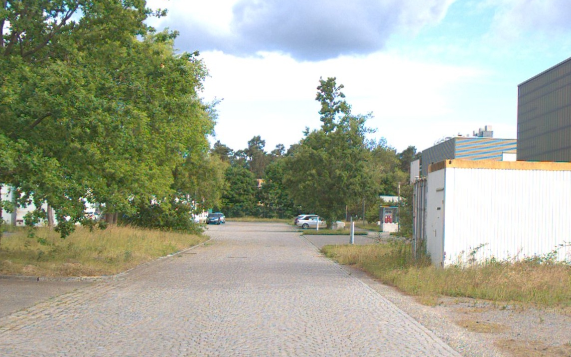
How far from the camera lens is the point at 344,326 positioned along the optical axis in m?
11.2

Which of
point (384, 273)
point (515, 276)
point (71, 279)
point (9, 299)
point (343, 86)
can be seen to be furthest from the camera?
point (343, 86)

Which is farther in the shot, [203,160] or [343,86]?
[343,86]

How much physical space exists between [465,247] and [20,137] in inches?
413

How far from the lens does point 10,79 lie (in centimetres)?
1825

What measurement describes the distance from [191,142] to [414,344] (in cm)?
3001

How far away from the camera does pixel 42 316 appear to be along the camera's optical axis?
40.6 feet

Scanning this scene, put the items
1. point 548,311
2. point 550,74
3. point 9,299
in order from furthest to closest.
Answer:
point 550,74 > point 9,299 > point 548,311

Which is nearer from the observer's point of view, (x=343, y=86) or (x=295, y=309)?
(x=295, y=309)

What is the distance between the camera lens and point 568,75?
47.0 metres

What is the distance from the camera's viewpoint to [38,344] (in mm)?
9559

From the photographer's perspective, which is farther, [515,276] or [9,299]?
[515,276]

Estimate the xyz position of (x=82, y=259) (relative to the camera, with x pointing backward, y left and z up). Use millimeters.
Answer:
(-21303, 5348, -2027)

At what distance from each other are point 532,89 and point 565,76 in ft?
19.9

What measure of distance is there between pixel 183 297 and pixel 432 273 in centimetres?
583

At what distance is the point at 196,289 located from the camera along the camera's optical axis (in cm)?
1678

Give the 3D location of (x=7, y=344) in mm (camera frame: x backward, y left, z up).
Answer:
(-9573, 3302, -1883)

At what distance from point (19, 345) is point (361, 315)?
17.2 ft

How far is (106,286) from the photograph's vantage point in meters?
18.1

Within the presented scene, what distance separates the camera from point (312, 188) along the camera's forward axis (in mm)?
77070

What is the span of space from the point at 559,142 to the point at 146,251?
1176 inches

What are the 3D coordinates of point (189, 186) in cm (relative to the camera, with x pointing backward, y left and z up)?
(-4874, 582, -44)

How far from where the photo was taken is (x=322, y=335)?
10.3 meters
